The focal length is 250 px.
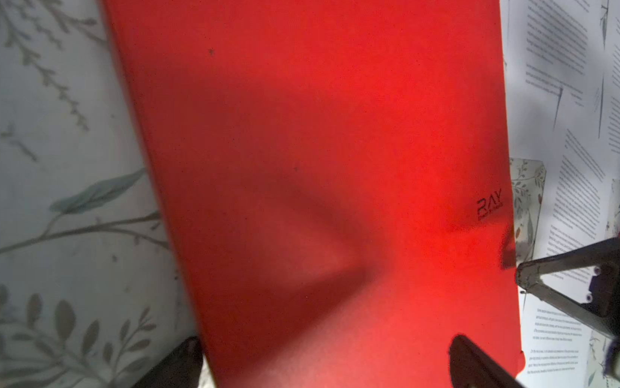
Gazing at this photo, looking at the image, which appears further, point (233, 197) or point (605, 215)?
point (605, 215)

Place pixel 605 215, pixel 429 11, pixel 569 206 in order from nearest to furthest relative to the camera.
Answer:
pixel 429 11, pixel 569 206, pixel 605 215

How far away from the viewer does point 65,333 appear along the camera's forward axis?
0.266 feet

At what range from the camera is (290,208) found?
10.1 cm

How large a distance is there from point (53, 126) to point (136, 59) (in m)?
0.03

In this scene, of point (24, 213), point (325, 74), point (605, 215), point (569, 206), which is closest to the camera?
point (24, 213)

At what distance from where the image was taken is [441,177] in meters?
0.14

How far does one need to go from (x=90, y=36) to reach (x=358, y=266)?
0.12 m

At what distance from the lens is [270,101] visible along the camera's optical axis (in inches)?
3.82

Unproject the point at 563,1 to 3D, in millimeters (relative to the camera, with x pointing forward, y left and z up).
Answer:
(244, -253, 179)

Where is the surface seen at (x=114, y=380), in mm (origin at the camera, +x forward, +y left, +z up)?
(86, 65, -58)

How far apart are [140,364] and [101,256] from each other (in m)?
0.04

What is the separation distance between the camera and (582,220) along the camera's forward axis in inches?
11.17

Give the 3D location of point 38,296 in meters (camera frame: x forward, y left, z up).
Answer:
(0.078, 0.080, -0.028)

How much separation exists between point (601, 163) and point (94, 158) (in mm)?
504

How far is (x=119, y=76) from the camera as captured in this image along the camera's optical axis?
0.09 metres

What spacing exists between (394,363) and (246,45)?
155 mm

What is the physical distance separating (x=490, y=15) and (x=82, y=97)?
223mm

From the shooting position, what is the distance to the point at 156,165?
0.283ft

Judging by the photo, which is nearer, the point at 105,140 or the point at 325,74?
the point at 105,140

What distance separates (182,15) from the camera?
8.7 cm

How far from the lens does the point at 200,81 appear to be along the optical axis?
88 millimetres

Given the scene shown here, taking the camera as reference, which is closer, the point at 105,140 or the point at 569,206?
the point at 105,140
